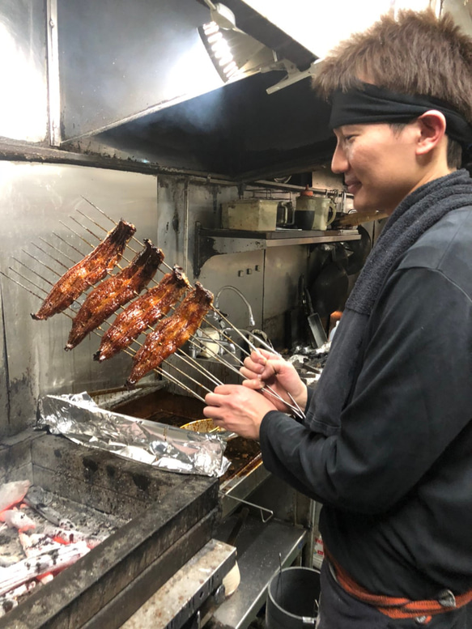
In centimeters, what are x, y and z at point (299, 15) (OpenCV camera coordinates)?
(25, -115, 165)

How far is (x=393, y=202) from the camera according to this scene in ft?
4.45

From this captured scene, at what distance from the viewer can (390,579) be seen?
1.23 metres

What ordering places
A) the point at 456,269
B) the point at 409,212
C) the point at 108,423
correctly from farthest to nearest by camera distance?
the point at 108,423 > the point at 409,212 > the point at 456,269

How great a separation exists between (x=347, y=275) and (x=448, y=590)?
18.4 feet

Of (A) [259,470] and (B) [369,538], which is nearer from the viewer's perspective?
(B) [369,538]

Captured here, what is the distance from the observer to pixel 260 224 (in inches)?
149

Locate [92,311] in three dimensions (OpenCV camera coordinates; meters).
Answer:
(-0.71, -0.02, 2.13)

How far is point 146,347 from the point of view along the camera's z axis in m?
2.08

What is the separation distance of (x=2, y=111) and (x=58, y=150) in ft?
1.11

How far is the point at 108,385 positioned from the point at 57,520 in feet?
3.55

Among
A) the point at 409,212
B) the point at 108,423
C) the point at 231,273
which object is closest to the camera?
the point at 409,212

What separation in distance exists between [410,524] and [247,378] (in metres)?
0.90

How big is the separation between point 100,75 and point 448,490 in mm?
2688

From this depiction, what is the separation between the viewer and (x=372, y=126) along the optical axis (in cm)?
125

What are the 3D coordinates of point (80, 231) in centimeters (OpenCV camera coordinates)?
(-97, -51, 268)

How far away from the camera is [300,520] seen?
3.30 meters

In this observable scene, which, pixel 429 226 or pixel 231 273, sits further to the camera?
pixel 231 273

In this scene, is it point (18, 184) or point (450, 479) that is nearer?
point (450, 479)

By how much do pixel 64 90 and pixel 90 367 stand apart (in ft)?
5.50

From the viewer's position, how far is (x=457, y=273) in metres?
1.01

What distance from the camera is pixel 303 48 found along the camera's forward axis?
1.70 meters

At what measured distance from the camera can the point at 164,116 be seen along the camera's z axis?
2.92m
